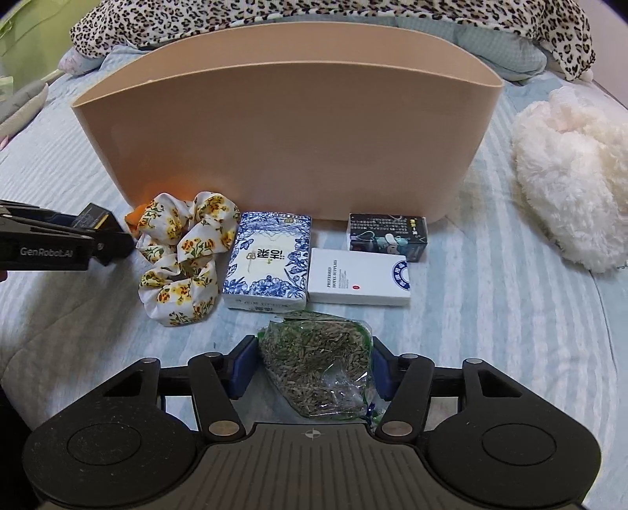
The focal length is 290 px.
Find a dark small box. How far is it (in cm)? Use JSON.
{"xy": [387, 235], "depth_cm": 17.6}
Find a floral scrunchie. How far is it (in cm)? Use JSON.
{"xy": [184, 255], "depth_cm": 15.4}
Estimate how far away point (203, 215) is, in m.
0.169
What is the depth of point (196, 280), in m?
0.157
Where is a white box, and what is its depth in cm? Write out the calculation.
Position in the image: (359, 278)
Opposite edges: (308, 274), (409, 280)
Size in pixels = √((409 - 308)² + (280 - 274)²) = 101 px
Actual size ≈ 5.9 cm
Distance = focal length × actual size / size in pixels = 290 × 5.9 / 101 = 16.9 cm
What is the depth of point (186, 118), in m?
0.130
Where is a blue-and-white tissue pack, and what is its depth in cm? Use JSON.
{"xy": [269, 263], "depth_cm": 16.4}
